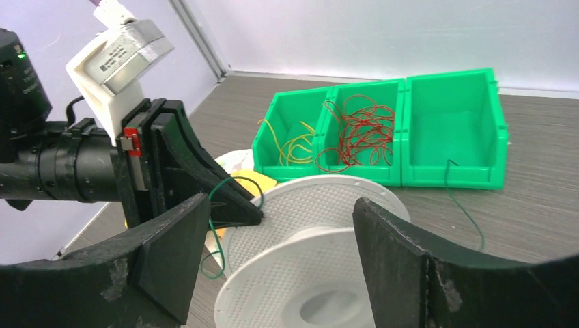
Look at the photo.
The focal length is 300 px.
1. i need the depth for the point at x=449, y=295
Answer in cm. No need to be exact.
6
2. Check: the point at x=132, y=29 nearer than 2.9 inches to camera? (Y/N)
N.
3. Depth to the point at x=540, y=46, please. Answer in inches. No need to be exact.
17
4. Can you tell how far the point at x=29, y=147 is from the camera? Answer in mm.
205
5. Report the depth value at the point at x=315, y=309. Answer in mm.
247
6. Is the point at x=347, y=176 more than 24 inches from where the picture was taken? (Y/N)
N.
